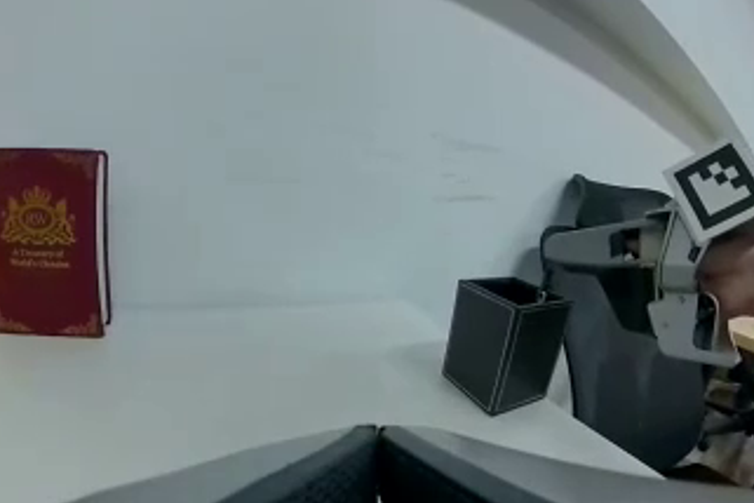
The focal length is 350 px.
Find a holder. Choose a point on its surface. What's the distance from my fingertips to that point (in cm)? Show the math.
Where the fingertips would meet: at (400, 421), depth ≈ 11.0 cm
Holder: at (506, 341), depth ≈ 31.2 cm
Forward = object depth - fingertip depth = 31.2 - 11.0 = 20.2 cm
Right of the fingertips ≈ 11.2 cm
Down from the fingertips ≈ 2.4 cm
Straight-line distance = sqrt(forward^2 + right^2 + down^2) = sqrt(20.2^2 + 11.2^2 + 2.4^2) = 23.2 cm
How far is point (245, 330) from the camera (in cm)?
45.1
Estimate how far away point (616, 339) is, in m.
0.667
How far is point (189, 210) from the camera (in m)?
0.465
